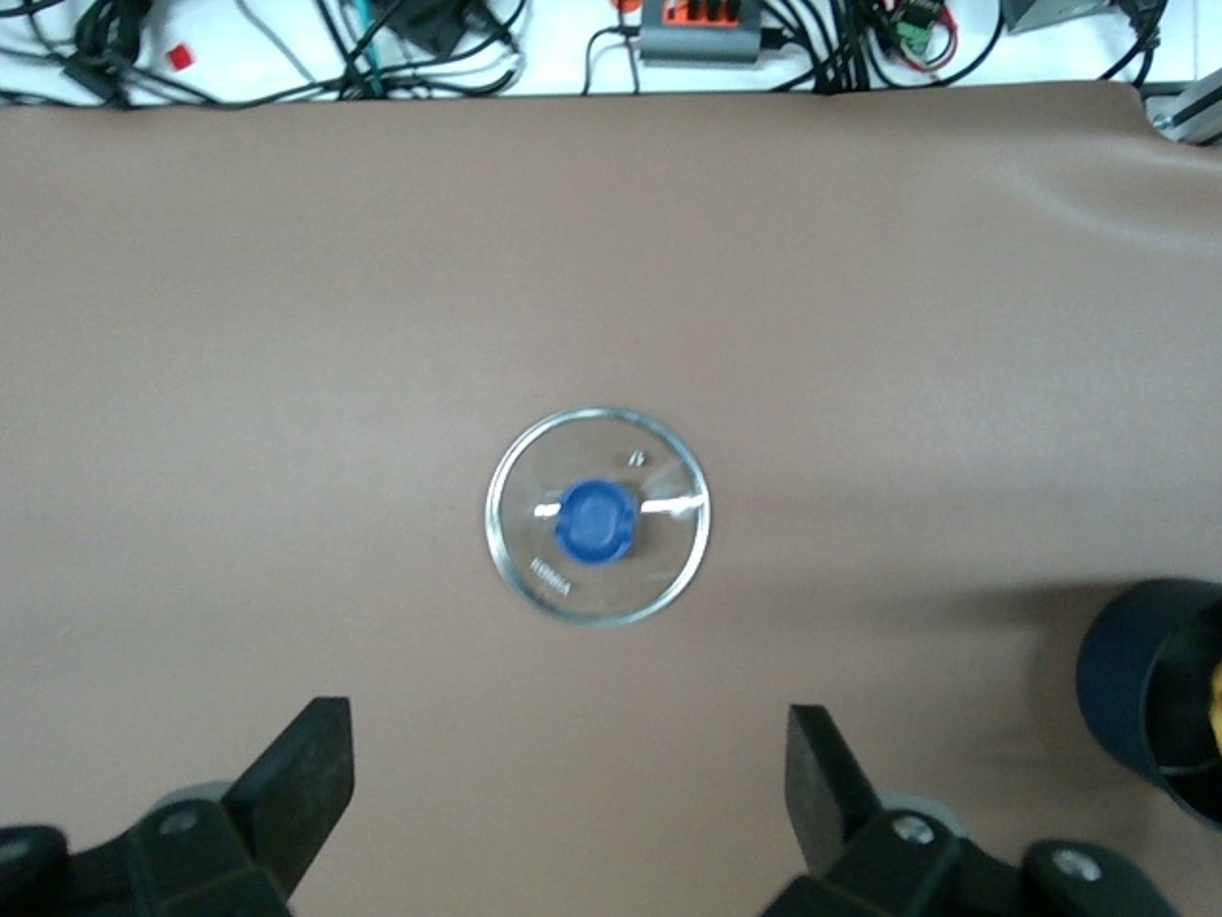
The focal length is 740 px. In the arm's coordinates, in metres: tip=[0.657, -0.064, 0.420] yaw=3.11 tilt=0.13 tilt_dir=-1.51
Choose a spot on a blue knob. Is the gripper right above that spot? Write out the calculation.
Blue knob: at (596, 520)
Spot straight below the gripper: (612, 568)
Gap right in the picture ≈ -0.009 m
Gap up in the picture ≈ 0.040 m
Picture right, in the arm's axes = (cos(yaw), sin(yaw)) = (cos(3.11), sin(3.11)) = (-1.000, 0.032)
Picture up, in the arm's axes = (-sin(yaw), cos(yaw)) = (-0.032, -1.000)
Move = gap right · picture right + gap up · picture up = -0.009 · (-1.000, 0.032) + 0.040 · (-0.032, -1.000) = (0.008, -0.040) m
New position = tip + move = (0.657, -0.064) + (0.008, -0.040) = (0.665, -0.104) m
Distance to move = √(0.008² + (-0.040)²) = 0.041 m
Lined up (within 0.02 m)? 0.041 ≥ 0.02, so no
